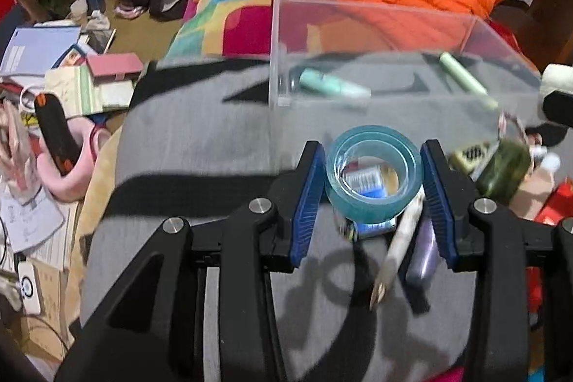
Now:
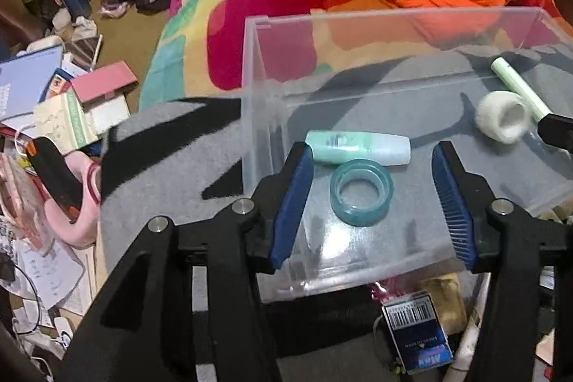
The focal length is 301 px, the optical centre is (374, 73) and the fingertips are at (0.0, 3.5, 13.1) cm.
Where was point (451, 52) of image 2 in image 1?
[409, 52]
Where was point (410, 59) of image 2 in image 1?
[379, 52]
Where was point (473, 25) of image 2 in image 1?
[431, 41]
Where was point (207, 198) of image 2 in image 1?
[227, 101]
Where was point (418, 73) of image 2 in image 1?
[384, 58]
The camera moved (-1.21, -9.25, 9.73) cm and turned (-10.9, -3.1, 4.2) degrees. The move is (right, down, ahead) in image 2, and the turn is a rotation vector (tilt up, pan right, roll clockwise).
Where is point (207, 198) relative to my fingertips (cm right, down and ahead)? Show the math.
Match in image 1: (227, 101)
Lens distortion: too large to triangulate
Depth by eye ≈ 16.1 cm
Right of the camera ≈ -10.8 cm
Down from the camera ≈ 8.1 cm
Offset = (right, down, depth) − fingertips = (-10.8, 8.1, 16.1) − (0.0, 3.5, 13.1) = (-10.8, 4.6, 3.0) cm
Is that point where the fingertips would close? no
